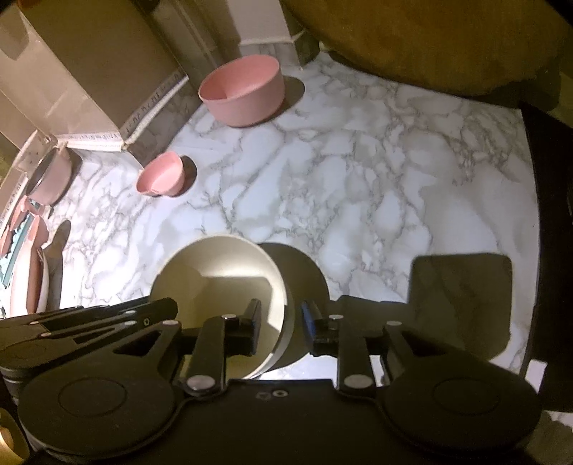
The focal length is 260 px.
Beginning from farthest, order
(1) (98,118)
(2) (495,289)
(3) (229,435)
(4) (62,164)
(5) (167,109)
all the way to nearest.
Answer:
(4) (62,164)
(5) (167,109)
(1) (98,118)
(2) (495,289)
(3) (229,435)

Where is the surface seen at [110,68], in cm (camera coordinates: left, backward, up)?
(21.9, -23.7, 22.5)

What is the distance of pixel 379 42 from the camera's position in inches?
9.91

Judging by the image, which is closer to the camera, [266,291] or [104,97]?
[266,291]

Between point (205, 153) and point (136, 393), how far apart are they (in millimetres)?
327

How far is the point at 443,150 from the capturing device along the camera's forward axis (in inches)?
9.57

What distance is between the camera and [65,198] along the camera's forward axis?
0.419m

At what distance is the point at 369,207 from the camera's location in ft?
0.789

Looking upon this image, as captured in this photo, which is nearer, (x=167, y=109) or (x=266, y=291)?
(x=266, y=291)

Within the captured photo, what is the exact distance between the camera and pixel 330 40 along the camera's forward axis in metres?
0.283

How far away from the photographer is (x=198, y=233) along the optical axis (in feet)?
0.916

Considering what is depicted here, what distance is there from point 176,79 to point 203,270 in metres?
0.323

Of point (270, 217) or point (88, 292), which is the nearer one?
point (270, 217)

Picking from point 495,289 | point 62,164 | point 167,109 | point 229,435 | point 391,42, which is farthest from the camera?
point 62,164

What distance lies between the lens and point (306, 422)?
0.148 feet

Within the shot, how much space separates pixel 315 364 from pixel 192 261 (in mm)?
127

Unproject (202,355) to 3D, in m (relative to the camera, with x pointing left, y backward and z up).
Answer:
(0.022, -0.069, -0.032)

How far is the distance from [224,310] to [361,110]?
0.914 feet

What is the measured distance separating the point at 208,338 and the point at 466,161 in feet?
0.976

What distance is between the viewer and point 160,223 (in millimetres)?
302

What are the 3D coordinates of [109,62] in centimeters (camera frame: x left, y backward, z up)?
(21.9, -23.1, 23.3)

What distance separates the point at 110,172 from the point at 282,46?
35.6cm

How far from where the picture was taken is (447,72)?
0.240 metres
